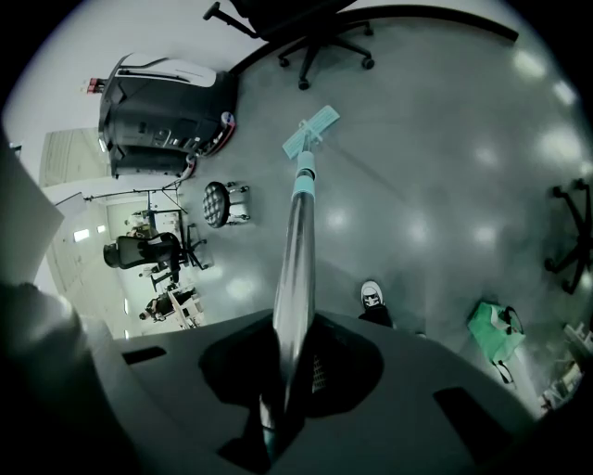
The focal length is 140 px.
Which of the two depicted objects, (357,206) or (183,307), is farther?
(183,307)

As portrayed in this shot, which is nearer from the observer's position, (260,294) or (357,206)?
(357,206)

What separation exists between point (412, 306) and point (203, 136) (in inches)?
72.64

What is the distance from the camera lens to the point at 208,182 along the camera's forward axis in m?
1.314

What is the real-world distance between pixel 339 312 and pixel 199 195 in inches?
73.64

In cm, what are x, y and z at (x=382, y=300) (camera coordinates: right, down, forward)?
(43.7, 31.7, 61.3)

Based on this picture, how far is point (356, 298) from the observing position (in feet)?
2.369

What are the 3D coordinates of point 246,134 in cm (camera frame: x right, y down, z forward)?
(-38.4, -80.2, 91.6)

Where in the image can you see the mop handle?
(295,270)

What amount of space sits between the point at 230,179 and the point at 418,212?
1322 mm

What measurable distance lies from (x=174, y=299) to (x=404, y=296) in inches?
154.22

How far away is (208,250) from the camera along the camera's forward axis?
1.583 metres

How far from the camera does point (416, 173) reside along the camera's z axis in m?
0.468

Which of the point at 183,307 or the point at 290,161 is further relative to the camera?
the point at 183,307

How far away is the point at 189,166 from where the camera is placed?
136.6 centimetres

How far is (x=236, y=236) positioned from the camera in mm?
1180

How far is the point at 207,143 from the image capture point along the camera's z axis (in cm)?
98.7

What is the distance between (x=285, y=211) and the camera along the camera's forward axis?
2.820 feet
